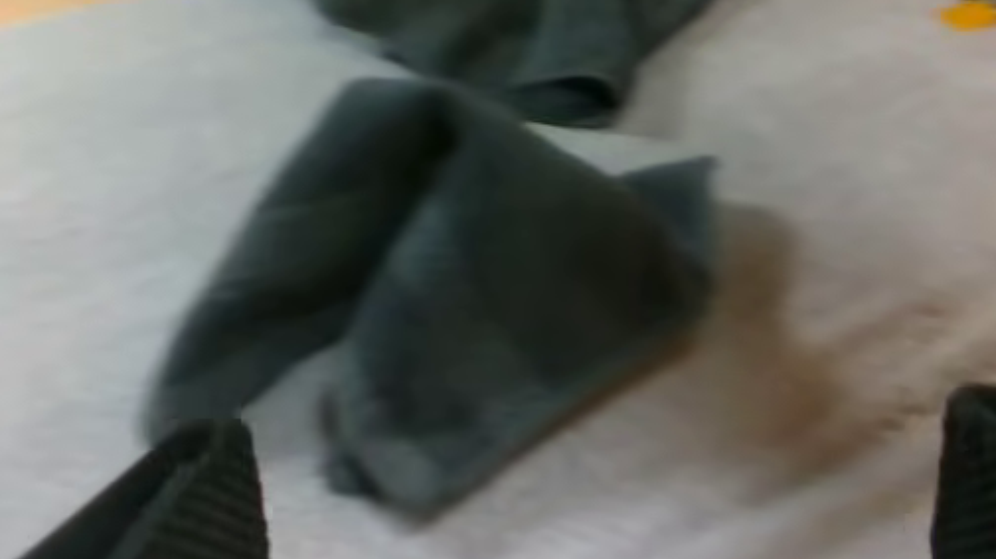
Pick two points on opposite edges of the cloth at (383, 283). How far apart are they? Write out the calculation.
Real size ~ 17.2 cm
Edge pixels: (240, 240), (645, 363)
Size in the image = sqrt((645 - 240)**2 + (363 - 240)**2) = 423 px
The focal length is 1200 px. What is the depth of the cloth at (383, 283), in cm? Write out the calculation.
Distance from the camera = focal length * real size / size in the image = 1200 * 17.2 / 423 = 48.8 cm
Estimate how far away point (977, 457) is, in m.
0.092
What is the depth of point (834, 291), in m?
0.565
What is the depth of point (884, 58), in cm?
74.3
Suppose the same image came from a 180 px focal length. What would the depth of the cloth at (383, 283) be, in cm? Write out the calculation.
Distance from the camera = focal length * real size / size in the image = 180 * 17.2 / 423 = 7.3 cm
